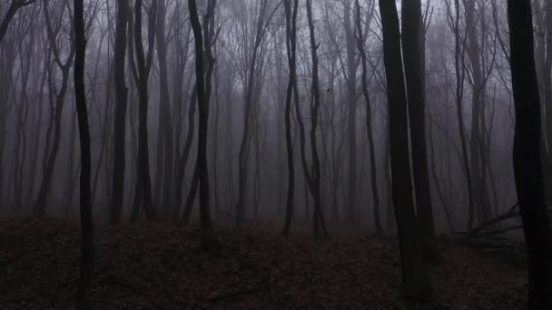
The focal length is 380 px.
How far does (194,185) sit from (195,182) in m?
0.13

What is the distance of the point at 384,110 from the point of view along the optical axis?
26125 mm

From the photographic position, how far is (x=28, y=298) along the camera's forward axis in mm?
6012

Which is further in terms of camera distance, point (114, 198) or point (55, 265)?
point (114, 198)

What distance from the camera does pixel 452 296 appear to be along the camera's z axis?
637 centimetres

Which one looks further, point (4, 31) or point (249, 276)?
point (4, 31)

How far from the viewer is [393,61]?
6.00 m

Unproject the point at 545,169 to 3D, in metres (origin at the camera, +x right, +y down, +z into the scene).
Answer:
(8.50, 0.44, 11.87)

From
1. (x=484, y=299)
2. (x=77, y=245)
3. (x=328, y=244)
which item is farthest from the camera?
(x=328, y=244)

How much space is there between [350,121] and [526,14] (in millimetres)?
15627

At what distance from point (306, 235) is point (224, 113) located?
61.9 feet

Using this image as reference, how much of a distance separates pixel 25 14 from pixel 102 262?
14558 mm

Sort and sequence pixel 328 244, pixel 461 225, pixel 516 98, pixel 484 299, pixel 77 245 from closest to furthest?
pixel 516 98
pixel 484 299
pixel 77 245
pixel 328 244
pixel 461 225

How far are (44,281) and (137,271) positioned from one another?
1.53m

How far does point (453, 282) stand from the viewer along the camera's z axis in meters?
7.10

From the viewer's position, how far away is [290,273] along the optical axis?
7277 millimetres

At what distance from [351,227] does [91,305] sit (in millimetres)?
13741

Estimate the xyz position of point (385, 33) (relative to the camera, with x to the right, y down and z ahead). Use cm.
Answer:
(177, -196, 608)

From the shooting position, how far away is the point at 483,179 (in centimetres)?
1397

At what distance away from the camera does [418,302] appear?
5875 millimetres

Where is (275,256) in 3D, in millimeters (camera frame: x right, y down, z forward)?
(-10, 2153, 7918)

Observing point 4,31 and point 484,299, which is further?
point 4,31

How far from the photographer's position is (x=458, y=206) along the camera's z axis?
90.4 ft
